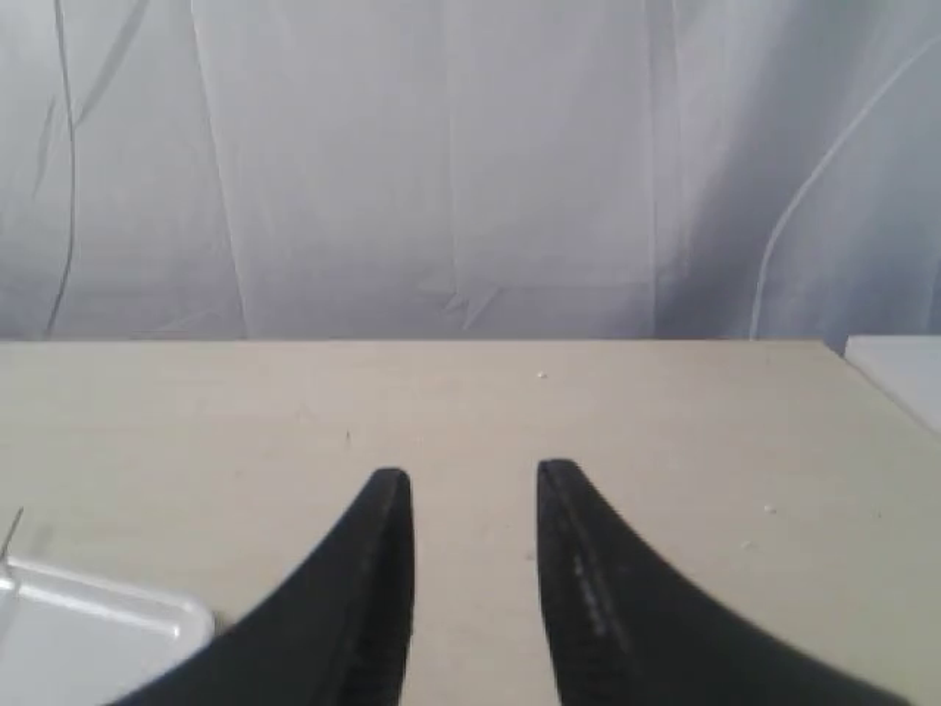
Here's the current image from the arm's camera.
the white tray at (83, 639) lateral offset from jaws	8 inches to the left
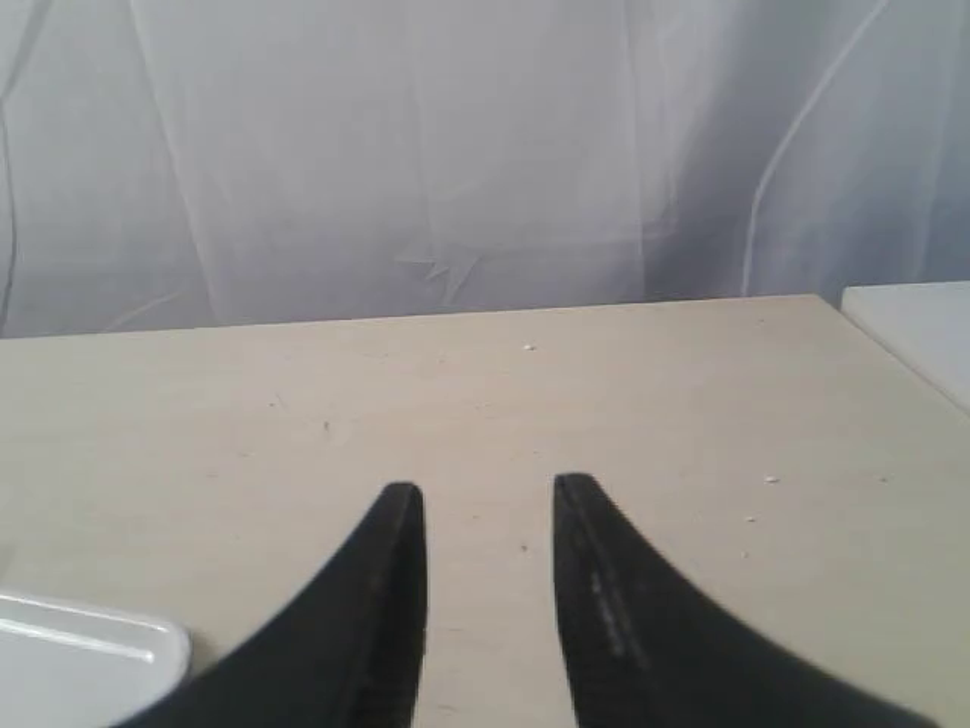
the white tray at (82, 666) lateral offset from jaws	7 inches to the left
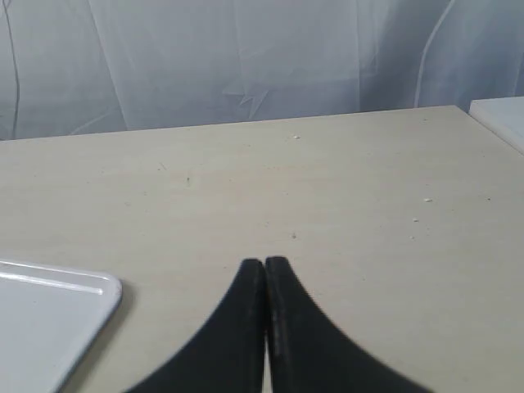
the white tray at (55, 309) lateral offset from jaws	7 inches to the left
